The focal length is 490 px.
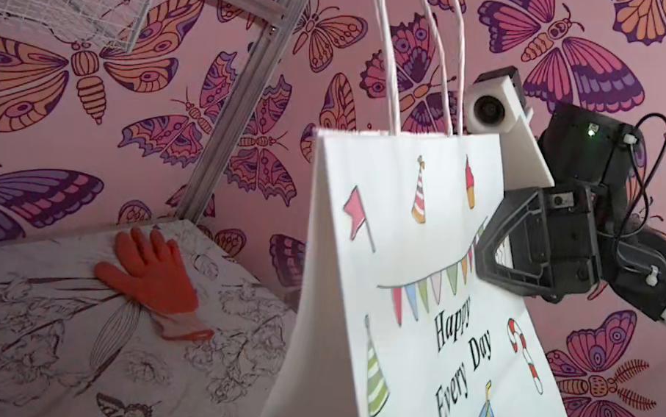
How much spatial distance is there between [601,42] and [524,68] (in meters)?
0.115

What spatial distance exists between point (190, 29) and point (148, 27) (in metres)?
0.065

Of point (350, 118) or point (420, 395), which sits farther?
point (350, 118)

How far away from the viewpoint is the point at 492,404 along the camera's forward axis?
24.3cm

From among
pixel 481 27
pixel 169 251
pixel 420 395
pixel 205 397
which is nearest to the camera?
pixel 420 395

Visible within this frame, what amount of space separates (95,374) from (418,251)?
53.3 centimetres

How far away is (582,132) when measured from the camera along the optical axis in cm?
36.9

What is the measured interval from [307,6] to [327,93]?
0.146m

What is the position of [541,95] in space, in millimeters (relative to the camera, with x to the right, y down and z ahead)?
(316, -161, 698)

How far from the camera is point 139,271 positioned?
78.3 cm

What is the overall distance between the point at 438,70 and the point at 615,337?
469 mm

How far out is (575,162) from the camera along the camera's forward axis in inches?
14.74

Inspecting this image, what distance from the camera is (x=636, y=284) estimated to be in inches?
15.02

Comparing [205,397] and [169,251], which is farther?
[169,251]

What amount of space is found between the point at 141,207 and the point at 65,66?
28.8 cm

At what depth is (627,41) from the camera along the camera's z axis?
2.082ft

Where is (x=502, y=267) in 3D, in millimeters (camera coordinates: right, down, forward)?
(108, 35, 301)

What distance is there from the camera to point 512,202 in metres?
0.316

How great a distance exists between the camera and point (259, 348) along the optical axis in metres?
0.768

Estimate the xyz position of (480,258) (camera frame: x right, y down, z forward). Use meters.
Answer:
(0.087, 0.027, 0.280)

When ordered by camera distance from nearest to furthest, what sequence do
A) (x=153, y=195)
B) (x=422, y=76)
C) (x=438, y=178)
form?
(x=438, y=178)
(x=422, y=76)
(x=153, y=195)

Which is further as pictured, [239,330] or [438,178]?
[239,330]

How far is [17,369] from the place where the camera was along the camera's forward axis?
579 millimetres
